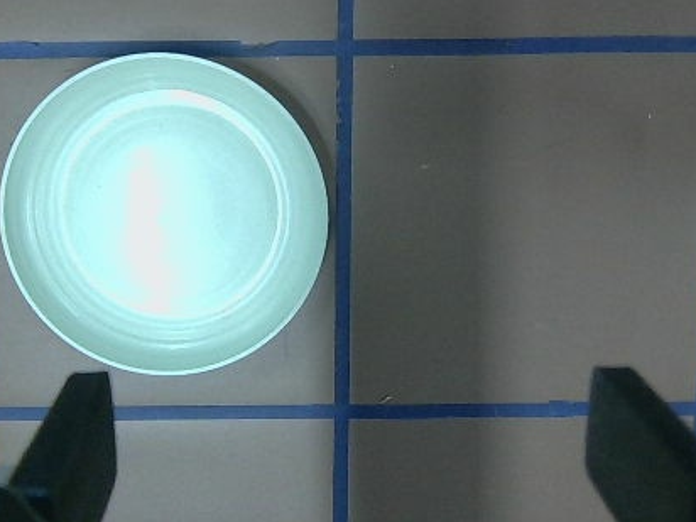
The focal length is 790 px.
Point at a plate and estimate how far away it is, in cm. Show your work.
Location: (164, 203)
Edge pixels: (163, 54), (163, 374)
Size in the image = 374 − 54 = 320 px
True size ≈ 19.8 cm
Distance from the camera = focal length × true size / size in the image = 790 × 19.8 / 320 = 48.9 cm
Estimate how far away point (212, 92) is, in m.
0.48
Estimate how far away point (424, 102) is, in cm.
48.9
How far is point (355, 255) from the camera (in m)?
0.51
